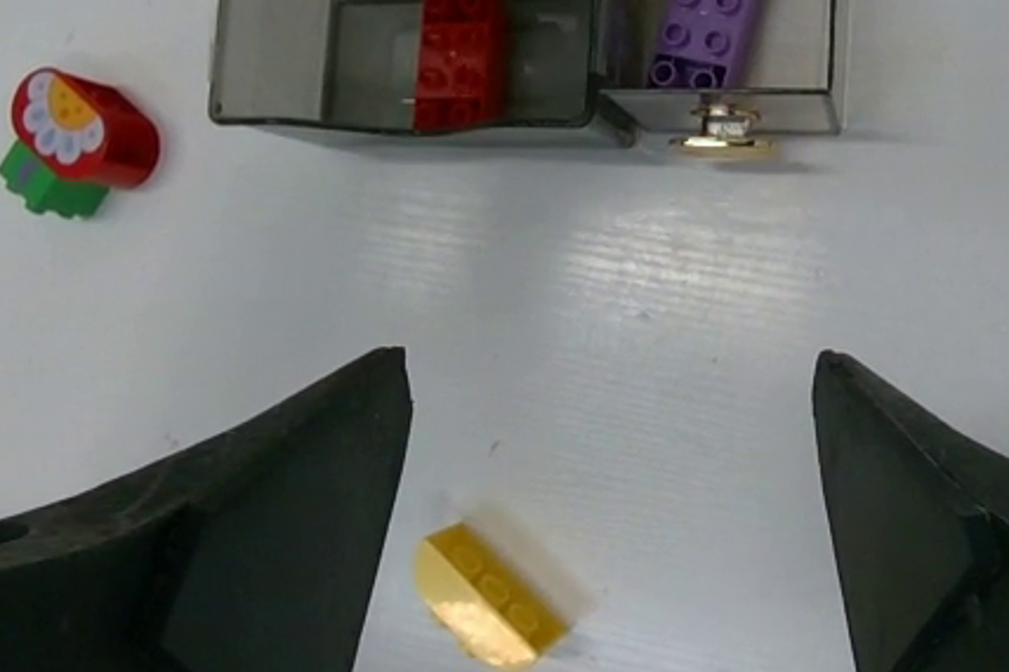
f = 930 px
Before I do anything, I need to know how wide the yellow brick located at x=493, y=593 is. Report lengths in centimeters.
3.2
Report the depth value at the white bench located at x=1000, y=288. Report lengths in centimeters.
33.5
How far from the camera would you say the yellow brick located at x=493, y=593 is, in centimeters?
35.6
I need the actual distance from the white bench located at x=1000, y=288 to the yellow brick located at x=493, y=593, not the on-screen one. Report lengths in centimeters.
22.2
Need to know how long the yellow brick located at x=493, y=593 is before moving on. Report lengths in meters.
0.062
